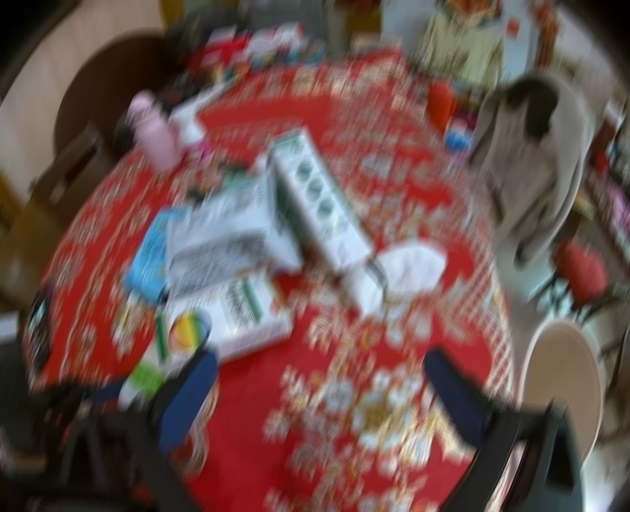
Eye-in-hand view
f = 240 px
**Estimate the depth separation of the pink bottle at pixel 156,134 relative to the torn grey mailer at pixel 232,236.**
12.6 cm

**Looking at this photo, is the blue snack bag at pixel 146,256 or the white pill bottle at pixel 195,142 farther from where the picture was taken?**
the white pill bottle

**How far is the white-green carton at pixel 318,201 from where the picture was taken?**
17.1 cm

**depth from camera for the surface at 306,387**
17.0 cm

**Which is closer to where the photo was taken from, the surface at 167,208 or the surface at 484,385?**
the surface at 484,385

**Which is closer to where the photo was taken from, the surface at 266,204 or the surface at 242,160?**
the surface at 266,204

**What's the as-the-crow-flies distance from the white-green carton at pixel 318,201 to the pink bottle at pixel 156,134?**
35.9 cm

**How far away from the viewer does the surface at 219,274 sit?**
19.7 cm

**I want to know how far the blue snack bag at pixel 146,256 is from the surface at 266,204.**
16.1 cm

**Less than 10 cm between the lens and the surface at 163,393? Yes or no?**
yes

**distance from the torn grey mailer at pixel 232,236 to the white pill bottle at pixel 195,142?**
27.6 cm

